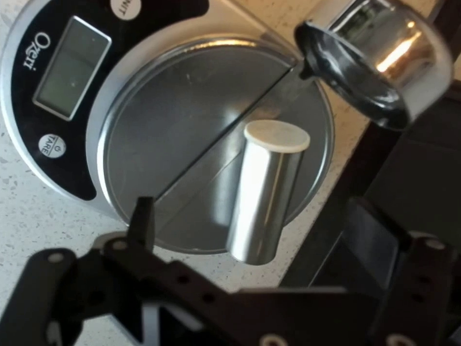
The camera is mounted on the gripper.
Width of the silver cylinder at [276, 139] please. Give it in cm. 2.9 cm
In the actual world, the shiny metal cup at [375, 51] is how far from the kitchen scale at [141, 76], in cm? 10.8 cm
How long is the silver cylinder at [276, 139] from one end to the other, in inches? 3.4 in
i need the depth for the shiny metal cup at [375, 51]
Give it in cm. 12.8 cm
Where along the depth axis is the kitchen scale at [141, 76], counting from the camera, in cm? 18.5 cm
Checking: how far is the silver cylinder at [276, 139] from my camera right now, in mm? 183 mm
